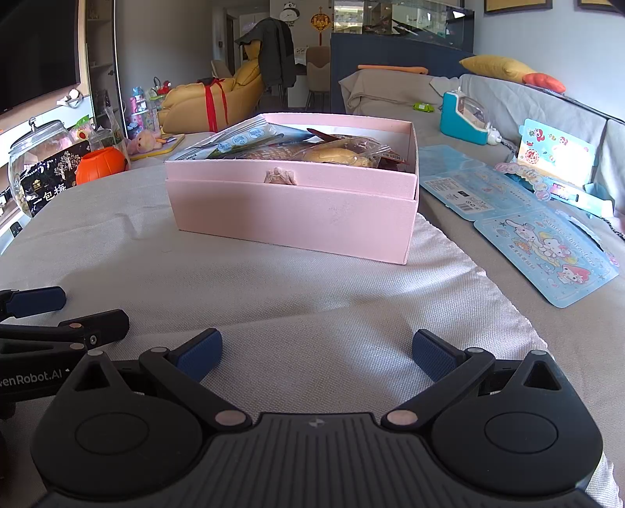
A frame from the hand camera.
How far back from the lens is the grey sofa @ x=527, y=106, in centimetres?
Somewhere near 80 centimetres.
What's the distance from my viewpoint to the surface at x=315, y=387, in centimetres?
13 centimetres, roughly.
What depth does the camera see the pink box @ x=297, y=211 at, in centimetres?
Approximately 20 centimetres.
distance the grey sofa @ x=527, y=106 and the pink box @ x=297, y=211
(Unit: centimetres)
Somewhere around 121 centimetres.
